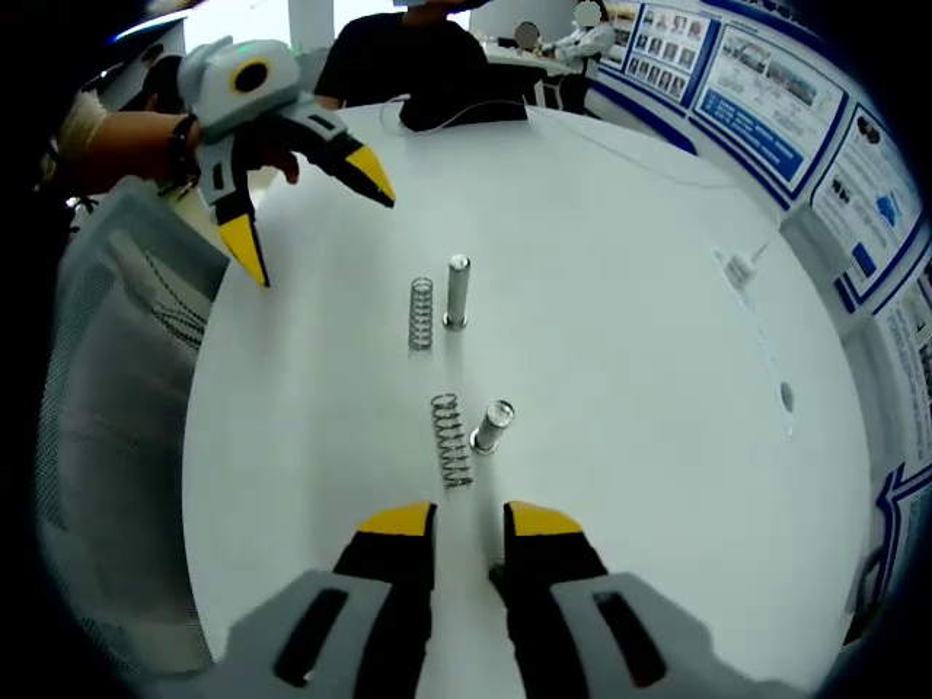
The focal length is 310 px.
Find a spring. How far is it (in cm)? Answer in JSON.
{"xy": [444, 407], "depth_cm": 18.1}
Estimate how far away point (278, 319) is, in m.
0.199
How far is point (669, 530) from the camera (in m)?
0.153
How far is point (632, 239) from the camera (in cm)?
28.4
